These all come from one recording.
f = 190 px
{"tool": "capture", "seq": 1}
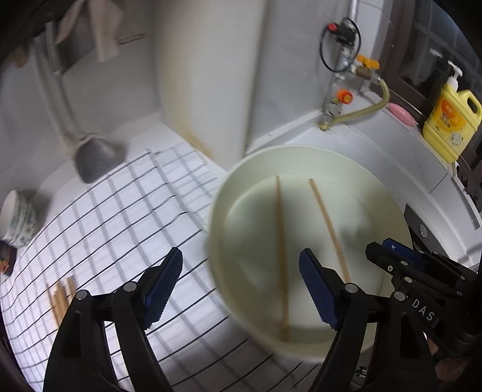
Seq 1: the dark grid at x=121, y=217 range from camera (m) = 0.262
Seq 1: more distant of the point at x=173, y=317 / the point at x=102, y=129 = point at x=102, y=129
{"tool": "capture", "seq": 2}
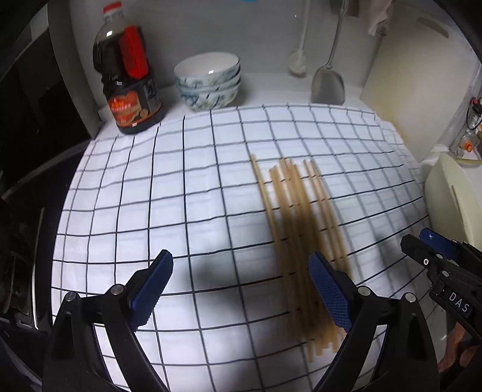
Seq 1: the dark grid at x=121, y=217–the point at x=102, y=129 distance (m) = 0.231
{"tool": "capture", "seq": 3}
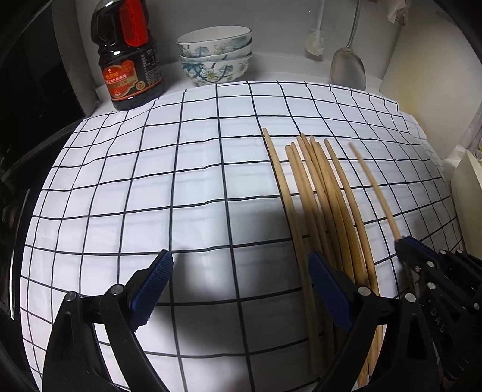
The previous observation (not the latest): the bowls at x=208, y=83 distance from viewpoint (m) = 0.239
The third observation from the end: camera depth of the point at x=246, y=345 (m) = 0.176
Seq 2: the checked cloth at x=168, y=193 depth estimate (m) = 0.223
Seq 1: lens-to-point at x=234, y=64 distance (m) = 0.180
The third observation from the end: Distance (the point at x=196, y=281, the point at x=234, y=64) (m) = 0.277
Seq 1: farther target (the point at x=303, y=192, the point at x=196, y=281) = point at x=303, y=192
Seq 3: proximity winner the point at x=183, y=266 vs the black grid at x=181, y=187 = point at x=183, y=266
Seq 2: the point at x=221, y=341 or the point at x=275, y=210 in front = point at x=221, y=341
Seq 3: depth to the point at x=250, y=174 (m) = 0.165
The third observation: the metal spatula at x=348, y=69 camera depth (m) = 0.237
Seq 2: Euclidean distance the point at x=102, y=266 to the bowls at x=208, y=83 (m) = 0.292
